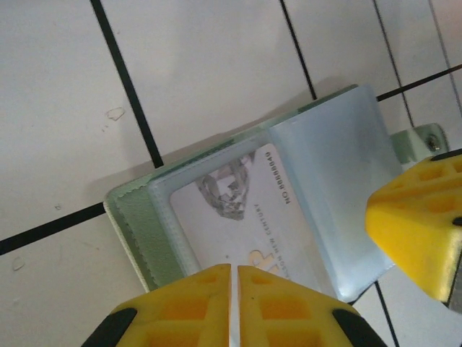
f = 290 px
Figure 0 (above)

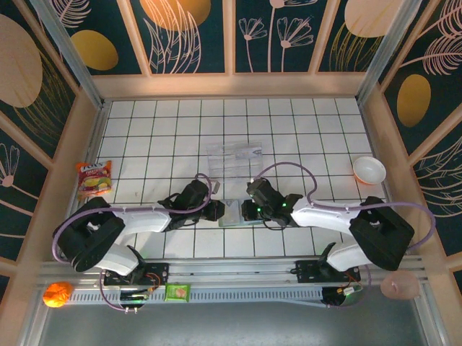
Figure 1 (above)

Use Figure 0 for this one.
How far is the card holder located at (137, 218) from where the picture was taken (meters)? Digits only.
0.10
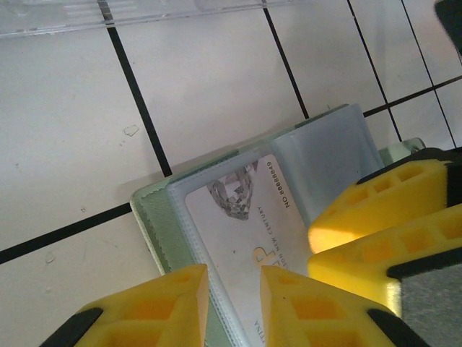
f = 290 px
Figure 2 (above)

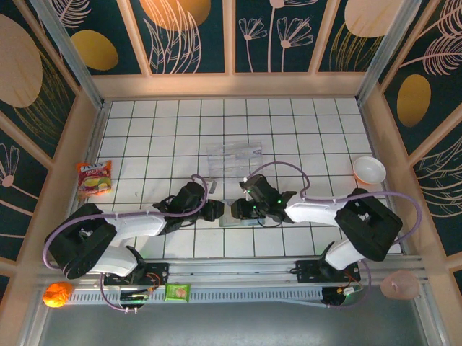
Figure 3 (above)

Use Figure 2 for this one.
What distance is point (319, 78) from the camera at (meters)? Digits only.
0.19
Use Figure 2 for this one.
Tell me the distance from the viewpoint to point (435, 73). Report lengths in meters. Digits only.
0.30
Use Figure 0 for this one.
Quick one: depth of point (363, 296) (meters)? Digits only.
0.16
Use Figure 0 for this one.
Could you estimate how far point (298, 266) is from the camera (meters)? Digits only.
0.13
